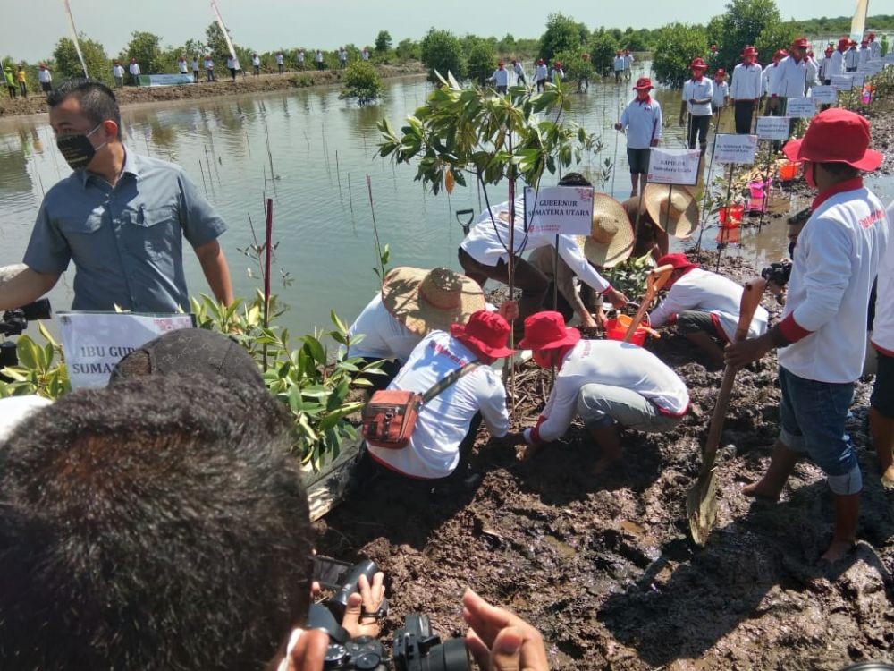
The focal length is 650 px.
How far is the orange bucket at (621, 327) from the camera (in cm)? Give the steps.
Endpoints: (604, 324), (648, 334)
Real span ≈ 34.3 cm
Span in the image = √((648 − 604)² + (334 − 324)²) = 45 px
Distance = focal length × real span ÷ span in the image = 650 × 34.3 ÷ 45 = 495.4 cm
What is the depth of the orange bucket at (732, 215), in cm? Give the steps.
Endpoints: (732, 203), (732, 229)
Real span ≈ 30.0 cm
Span in the image = 229 − 203 = 26 px
Distance = focal length × real span ÷ span in the image = 650 × 30.0 ÷ 26 = 750.0 cm
